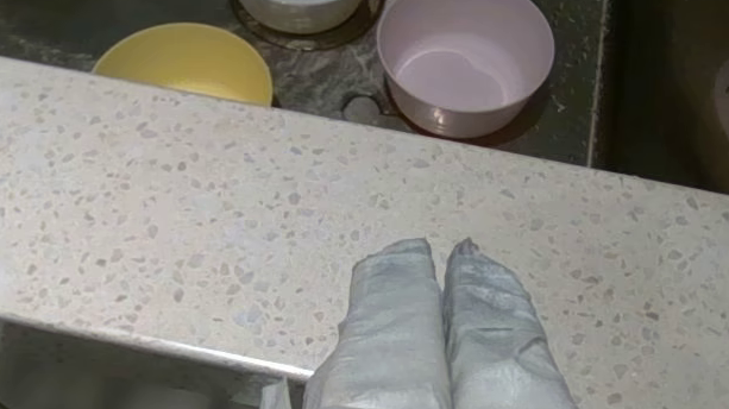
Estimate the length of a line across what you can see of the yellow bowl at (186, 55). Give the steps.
Real size ≈ 10.7 cm
Endpoints: (117, 43), (269, 71)
Apparent size = √((269 - 117)² + (71 - 43)²) = 155 px
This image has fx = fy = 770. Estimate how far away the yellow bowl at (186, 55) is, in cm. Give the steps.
Distance = focal length × real size / apparent size = 770 × 10.7 / 155 = 53.2 cm
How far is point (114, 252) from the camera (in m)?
0.255
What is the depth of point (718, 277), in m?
0.258
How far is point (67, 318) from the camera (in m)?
0.245
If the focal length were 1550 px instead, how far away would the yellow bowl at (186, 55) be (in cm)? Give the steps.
Distance = focal length × real size / apparent size = 1550 × 10.7 / 155 = 107.0 cm
